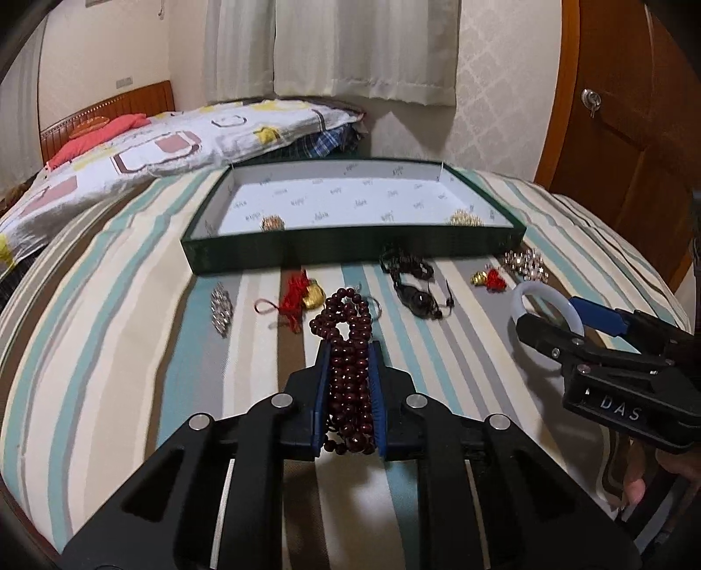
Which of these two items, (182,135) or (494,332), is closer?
(494,332)

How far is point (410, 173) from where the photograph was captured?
1.300ft

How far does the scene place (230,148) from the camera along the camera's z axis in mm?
638

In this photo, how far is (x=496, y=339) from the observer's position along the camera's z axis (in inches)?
6.83

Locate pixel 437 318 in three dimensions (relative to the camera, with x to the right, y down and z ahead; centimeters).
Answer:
(6.3, 2.6, 18.8)

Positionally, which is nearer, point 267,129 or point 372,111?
point 267,129

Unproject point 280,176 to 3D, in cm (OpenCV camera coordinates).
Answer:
(-10.2, -15.5, 36.5)

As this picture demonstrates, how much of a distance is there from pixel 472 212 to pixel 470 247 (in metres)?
0.119

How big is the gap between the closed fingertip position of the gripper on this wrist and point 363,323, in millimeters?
17

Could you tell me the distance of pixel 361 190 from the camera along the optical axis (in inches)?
13.87

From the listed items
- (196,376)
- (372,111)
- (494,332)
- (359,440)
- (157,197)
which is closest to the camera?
(359,440)

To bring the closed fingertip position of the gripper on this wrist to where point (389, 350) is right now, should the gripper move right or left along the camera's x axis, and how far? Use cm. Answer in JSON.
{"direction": "right", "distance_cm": 2.5}

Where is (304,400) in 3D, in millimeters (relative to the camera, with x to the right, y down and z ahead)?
(-15, 38, 81)

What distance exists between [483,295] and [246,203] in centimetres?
28.5

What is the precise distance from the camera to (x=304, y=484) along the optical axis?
10.0 cm

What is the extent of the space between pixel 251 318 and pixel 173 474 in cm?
13.6

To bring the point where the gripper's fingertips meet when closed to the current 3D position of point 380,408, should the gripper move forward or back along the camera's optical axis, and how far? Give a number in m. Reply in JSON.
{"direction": "back", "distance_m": 0.052}

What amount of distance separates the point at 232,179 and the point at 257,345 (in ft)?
0.932

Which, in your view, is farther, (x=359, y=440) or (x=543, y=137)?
(x=543, y=137)

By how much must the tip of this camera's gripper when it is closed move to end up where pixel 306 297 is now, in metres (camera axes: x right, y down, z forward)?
(-0.031, -0.025, 0.060)

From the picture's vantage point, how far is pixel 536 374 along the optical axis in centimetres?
14.9

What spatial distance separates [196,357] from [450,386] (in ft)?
0.520

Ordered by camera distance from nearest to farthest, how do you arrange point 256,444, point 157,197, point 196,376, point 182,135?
point 256,444 → point 196,376 → point 157,197 → point 182,135

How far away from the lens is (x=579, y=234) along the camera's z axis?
1.112 feet

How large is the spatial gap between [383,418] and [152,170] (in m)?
0.694

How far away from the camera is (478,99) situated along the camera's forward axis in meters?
0.695

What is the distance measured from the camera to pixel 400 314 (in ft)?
0.620
